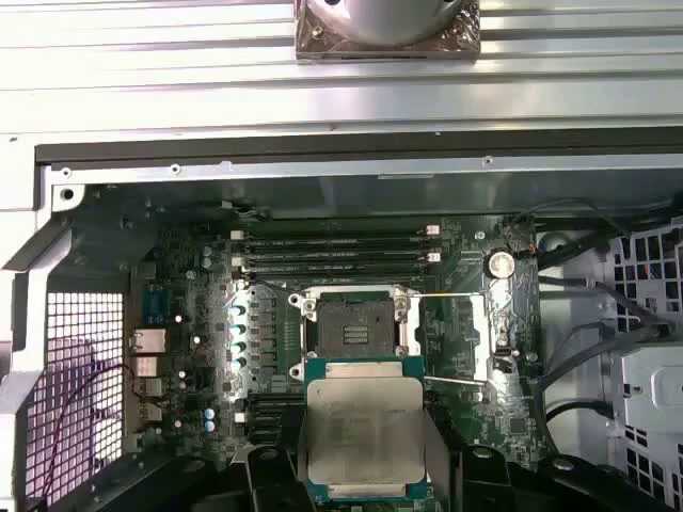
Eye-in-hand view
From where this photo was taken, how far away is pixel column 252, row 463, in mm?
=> I'd say 102 mm.
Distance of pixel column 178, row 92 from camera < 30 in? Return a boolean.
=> True
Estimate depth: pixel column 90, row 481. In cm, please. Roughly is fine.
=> Approximately 25 cm.
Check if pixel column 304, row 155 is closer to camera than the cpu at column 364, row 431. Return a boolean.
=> False
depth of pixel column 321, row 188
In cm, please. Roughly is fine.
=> Looks like 25 cm.
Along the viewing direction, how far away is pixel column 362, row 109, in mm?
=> About 364 mm.
